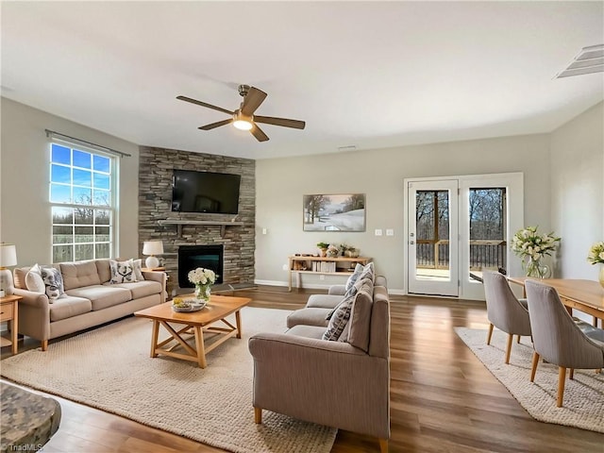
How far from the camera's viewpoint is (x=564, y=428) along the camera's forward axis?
72.1 inches

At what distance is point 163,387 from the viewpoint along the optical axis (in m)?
2.28

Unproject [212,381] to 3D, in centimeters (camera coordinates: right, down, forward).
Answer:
(-75, 130, 237)

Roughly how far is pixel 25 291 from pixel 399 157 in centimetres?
586

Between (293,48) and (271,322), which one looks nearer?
(293,48)

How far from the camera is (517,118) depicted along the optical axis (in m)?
4.00

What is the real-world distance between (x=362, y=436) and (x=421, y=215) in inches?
171

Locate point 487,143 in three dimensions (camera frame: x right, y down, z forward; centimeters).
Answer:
(329, -147, 504)

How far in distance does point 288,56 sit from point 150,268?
407 centimetres

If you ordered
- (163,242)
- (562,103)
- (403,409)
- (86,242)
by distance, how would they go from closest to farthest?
(403,409), (562,103), (86,242), (163,242)

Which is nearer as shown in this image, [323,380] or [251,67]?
[323,380]

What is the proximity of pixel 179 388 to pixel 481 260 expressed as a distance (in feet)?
16.7

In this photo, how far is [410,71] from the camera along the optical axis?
9.05 feet

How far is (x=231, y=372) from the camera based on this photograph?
2.52 metres

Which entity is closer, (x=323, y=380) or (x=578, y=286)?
(x=323, y=380)

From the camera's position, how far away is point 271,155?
615 centimetres

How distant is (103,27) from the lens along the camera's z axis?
219cm

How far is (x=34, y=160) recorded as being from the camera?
3.78 m

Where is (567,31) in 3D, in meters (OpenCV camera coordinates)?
(2.07, -1.52, 2.21)

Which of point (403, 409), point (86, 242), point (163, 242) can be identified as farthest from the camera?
point (163, 242)

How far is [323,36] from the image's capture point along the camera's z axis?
2270mm

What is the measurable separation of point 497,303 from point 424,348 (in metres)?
0.87

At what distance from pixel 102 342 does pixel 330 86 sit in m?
3.78
